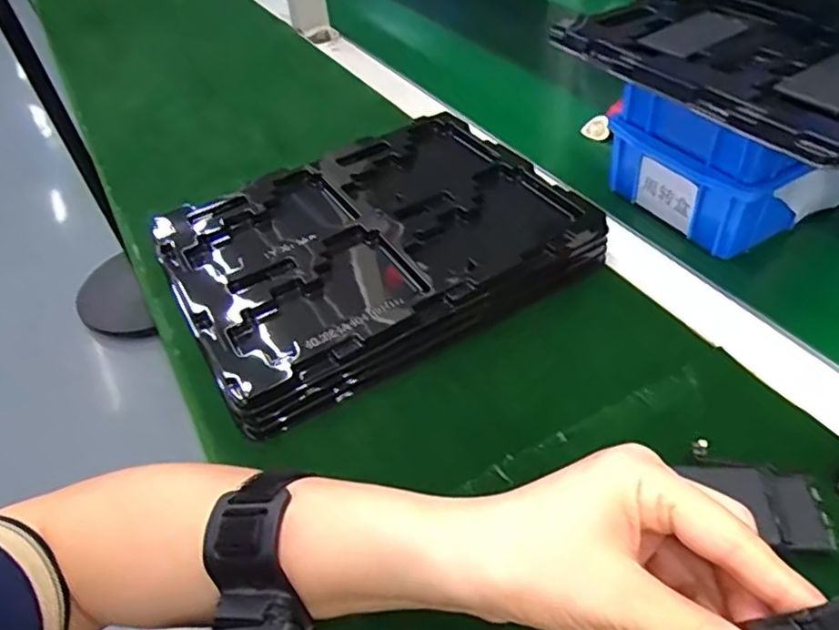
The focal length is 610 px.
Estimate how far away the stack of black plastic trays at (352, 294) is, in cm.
45.1
